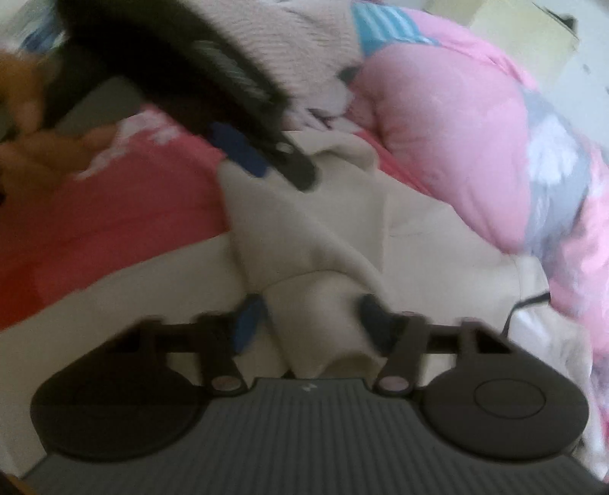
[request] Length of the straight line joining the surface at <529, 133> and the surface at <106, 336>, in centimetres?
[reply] 48.8
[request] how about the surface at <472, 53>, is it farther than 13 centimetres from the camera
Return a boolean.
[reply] True
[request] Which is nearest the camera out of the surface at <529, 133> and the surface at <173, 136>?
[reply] surface at <173, 136>
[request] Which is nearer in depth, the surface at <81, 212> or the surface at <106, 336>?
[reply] surface at <106, 336>
